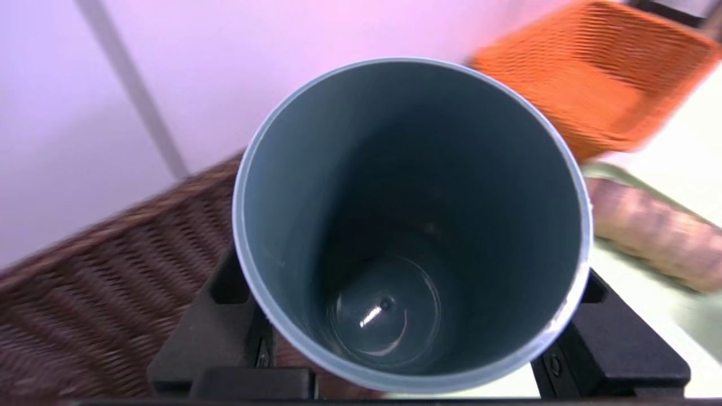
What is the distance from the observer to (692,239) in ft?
1.072

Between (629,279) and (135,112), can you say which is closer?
(135,112)

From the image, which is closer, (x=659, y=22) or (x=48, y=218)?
(x=48, y=218)

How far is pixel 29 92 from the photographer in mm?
183

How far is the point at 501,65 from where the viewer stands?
1.441 feet

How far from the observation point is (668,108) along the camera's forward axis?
1.292ft

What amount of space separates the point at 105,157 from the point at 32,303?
0.103m

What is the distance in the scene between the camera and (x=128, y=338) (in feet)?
0.951

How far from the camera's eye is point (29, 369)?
0.804 feet

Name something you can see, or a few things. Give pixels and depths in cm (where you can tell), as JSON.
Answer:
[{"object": "cup", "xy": [412, 225]}, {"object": "dark brown basket", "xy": [85, 305], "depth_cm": 24.9}]

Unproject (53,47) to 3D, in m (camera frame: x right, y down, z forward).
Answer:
(-0.152, -0.078, 0.179)

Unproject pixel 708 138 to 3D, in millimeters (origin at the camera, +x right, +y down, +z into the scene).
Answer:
(456, -88, 472)

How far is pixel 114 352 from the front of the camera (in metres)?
0.287

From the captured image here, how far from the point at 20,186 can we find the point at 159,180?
0.237ft

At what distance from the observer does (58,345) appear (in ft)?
0.834

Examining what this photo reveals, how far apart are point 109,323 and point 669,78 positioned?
0.695 m

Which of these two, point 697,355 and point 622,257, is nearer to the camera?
point 697,355

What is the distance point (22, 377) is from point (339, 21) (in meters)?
0.336
